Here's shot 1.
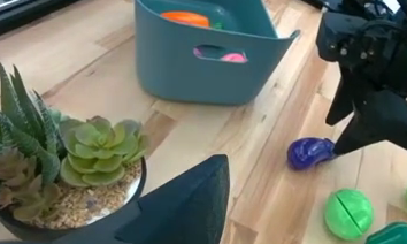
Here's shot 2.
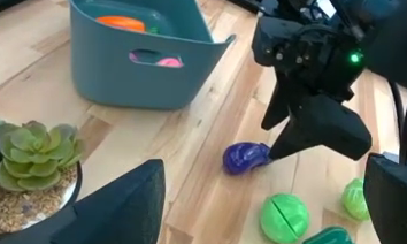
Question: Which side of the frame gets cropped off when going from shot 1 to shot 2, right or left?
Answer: left

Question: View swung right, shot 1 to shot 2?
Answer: yes

